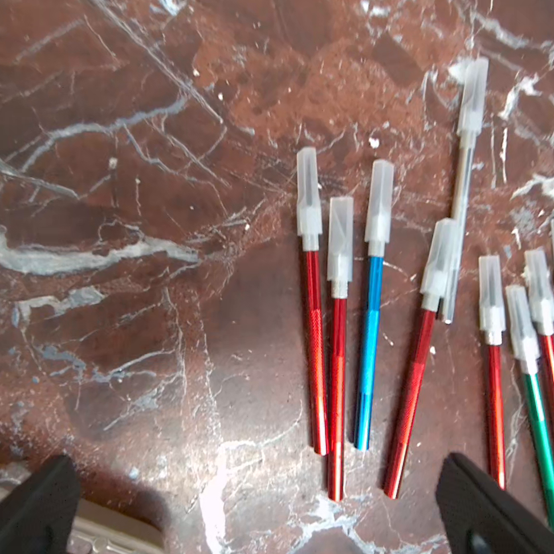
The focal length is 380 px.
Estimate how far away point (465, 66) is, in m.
0.23
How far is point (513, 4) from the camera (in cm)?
24.6
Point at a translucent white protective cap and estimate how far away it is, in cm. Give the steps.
Location: (379, 200)
Edges: (375, 255), (385, 160)
Span in the image = sqrt((385 - 375)^2 + (255 - 160)^2) = 96 px
True span ≈ 4.7 cm
Distance = focal length * true span / span in the image = 380 * 4.7 / 96 = 18.6 cm
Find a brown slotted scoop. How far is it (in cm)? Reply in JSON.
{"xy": [141, 546], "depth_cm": 15.0}
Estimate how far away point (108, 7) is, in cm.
17.7
